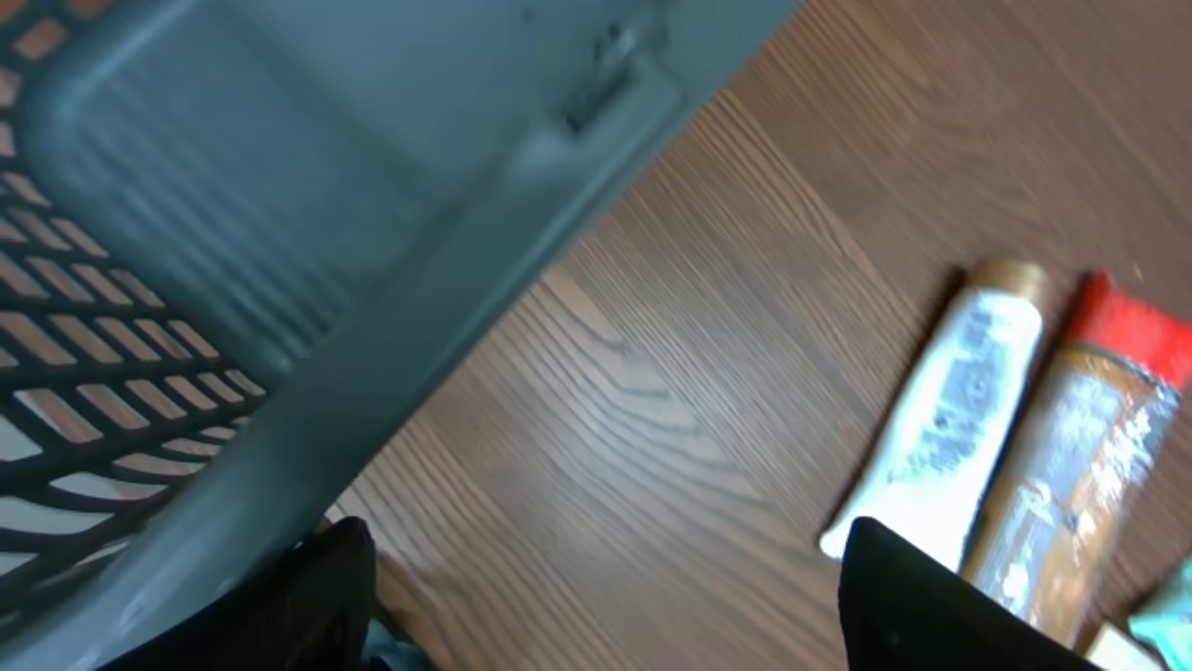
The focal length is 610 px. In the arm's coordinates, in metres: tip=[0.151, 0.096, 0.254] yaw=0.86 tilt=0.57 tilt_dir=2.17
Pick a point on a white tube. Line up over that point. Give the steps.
White tube: pixel (921, 487)
Where the gripper would land: (521, 433)
Error right in the picture: about 0.233 m
Error up in the picture: about -0.029 m
Picture right, in the arm's axes = (cos(yaw), sin(yaw)) = (cos(0.86), sin(0.86)) = (0.652, 0.758)
Picture up, in the arm's axes = (-sin(yaw), cos(yaw)) = (-0.758, 0.652)
Move = error right * picture right + error up * picture up = 0.233 * (0.652, 0.758) + (-0.029) * (-0.758, 0.652) = (0.174, 0.158) m
Target = tip + move = (0.151, 0.096) + (0.174, 0.158) = (0.325, 0.254) m
Distance to move = sqrt(0.174^2 + 0.158^2) = 0.235 m
Lined up already (within 0.02 m)? 0.235 >= 0.02, so no
